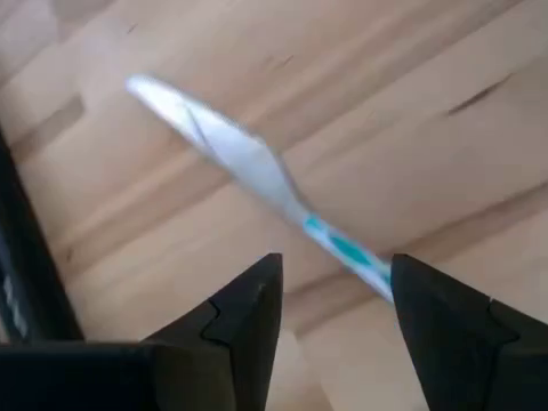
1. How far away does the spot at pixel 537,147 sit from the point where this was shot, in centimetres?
11.9 centimetres
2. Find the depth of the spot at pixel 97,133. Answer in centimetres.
18.6 centimetres
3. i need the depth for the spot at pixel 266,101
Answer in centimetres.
15.5 centimetres
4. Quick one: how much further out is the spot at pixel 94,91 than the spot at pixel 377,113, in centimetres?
4.9 centimetres
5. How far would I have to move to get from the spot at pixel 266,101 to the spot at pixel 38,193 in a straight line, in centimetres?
13.1 centimetres
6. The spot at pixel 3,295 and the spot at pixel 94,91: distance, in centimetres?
10.5 centimetres
